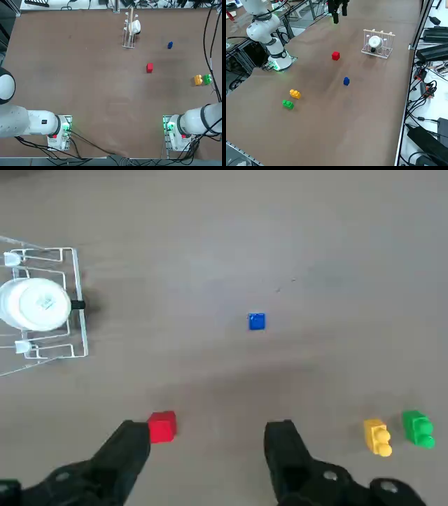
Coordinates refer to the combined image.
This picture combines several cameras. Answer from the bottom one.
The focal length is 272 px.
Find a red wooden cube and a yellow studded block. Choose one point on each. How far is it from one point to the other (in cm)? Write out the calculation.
Red wooden cube: pixel (162, 426), depth ≈ 54.5 cm
Yellow studded block: pixel (378, 438), depth ≈ 55.4 cm
Gap in the image plane ≈ 44.3 cm
Depth gap = 55.4 - 54.5 = 0.9 cm
Distance = √(gap in the image plane² + depth gap²) = √(44.3² + 0.9²) = 44.3 cm
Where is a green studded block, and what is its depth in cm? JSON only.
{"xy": [419, 429], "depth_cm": 55.3}
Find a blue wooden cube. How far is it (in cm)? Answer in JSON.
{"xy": [256, 321], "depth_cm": 54.0}
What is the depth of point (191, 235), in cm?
54.7
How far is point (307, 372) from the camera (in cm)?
58.2
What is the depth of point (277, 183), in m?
0.530
